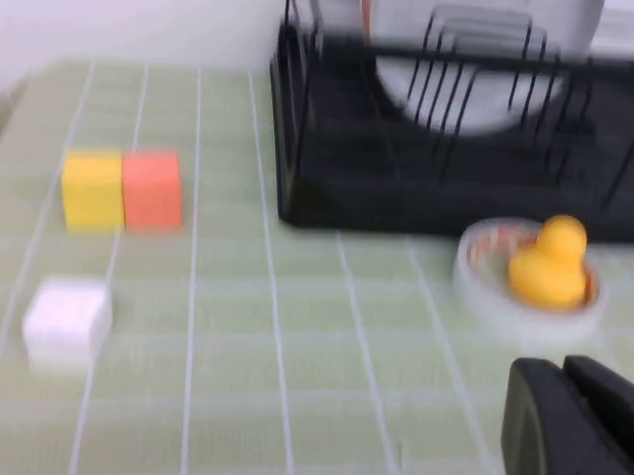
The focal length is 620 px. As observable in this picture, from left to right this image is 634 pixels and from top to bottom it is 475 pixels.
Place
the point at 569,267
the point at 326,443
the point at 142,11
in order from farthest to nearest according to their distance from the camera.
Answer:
the point at 142,11, the point at 569,267, the point at 326,443

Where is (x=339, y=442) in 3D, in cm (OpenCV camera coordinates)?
(1.2, 10.5, 31.9)

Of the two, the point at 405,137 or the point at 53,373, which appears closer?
the point at 53,373

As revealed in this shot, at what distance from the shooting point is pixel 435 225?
467 millimetres

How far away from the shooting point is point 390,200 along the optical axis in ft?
1.50

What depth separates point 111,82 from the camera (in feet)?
2.06

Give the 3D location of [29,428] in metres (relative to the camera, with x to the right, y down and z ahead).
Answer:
(-0.140, 0.093, 0.303)

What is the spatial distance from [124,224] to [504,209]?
278mm

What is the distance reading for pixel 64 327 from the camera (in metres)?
0.32

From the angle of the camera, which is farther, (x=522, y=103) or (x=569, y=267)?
(x=522, y=103)

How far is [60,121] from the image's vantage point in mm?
551

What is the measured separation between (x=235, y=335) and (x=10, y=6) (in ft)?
1.50

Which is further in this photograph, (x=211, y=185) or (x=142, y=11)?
(x=142, y=11)

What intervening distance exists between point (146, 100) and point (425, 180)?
29.6 centimetres

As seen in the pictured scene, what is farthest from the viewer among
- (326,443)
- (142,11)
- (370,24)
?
(142,11)

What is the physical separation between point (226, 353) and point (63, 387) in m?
0.09

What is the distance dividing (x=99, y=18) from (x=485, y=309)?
0.48 m

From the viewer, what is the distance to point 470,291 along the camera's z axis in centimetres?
41.0

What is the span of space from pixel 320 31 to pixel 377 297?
0.573 ft

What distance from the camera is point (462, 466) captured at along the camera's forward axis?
31.7 centimetres

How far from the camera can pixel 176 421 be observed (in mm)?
316

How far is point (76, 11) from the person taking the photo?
0.63m

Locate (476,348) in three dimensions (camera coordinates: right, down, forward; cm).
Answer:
(9.9, 6.9, 38.5)
